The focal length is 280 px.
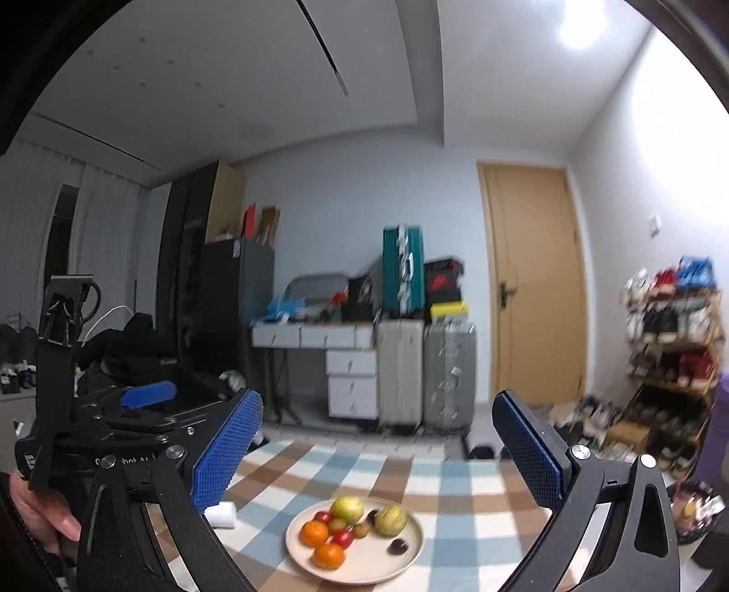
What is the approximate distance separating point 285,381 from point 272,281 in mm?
923

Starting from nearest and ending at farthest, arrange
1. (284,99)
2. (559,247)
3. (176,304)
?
(284,99) < (559,247) < (176,304)

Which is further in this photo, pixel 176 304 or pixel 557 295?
pixel 176 304

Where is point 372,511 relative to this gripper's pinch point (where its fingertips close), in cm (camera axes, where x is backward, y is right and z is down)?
(-24.1, -1.0, 27.8)

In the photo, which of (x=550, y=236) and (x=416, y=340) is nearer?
(x=416, y=340)

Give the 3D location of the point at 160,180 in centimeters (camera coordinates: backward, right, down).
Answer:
(-241.6, -275.2, -170.4)

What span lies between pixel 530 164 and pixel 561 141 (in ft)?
1.412

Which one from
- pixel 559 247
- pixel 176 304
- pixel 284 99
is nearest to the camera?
pixel 284 99

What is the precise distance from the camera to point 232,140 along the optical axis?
2107mm

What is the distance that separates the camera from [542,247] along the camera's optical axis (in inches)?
82.66

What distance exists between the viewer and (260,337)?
1958 millimetres

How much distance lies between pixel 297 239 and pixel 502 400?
2615mm

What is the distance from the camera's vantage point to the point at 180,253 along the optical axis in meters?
2.242

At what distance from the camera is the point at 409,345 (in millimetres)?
1786

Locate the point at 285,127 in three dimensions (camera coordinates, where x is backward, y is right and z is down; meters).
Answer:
(-2.085, -0.862, -1.762)

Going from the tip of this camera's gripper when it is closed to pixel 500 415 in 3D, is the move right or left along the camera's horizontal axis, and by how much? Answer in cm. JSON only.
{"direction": "right", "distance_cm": 4.8}

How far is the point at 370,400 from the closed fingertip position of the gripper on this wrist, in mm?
1798

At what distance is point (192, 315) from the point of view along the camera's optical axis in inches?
86.88

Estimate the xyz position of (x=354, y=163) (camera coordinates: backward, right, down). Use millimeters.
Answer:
(-2406, -227, -1458)

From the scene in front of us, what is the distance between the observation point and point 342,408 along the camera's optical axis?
6.164ft

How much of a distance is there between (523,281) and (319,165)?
86.85 inches

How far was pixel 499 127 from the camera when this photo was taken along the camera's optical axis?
1.856 m

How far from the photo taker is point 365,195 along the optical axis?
7.805ft

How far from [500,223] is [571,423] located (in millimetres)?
1694

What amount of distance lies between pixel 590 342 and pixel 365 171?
2.620 m

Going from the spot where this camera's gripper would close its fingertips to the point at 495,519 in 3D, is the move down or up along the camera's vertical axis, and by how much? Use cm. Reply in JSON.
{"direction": "down", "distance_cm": 30.1}

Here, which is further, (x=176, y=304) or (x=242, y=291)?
(x=176, y=304)
